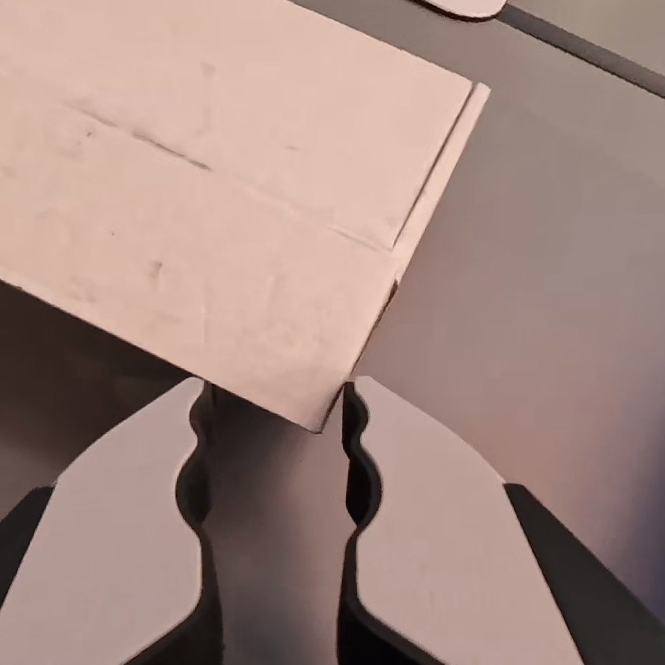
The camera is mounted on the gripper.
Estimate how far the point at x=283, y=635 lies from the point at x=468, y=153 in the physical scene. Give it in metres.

0.234 metres

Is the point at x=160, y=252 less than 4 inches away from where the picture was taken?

nope

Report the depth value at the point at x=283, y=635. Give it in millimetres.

143 millimetres

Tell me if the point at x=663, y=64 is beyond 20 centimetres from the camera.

yep

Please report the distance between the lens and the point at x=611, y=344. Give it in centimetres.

23.9 centimetres

